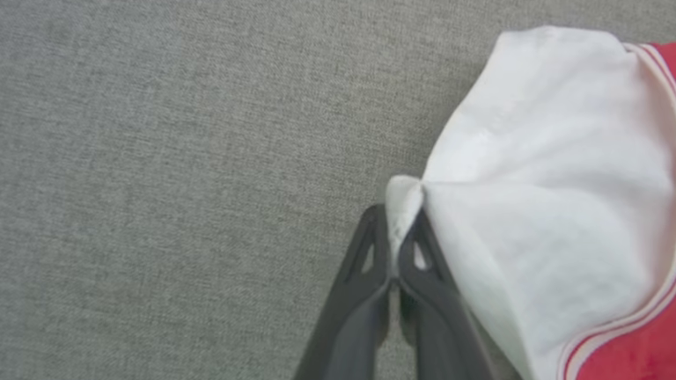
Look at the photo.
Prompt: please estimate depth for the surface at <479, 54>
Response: 17.2 centimetres.

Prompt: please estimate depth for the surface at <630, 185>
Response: 13.0 centimetres.

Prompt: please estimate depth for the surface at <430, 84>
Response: 16.7 centimetres.

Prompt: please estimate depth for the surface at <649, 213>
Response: 13.1 centimetres.

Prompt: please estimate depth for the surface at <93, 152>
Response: 15.0 centimetres.

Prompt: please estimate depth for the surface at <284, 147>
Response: 15.6 centimetres.

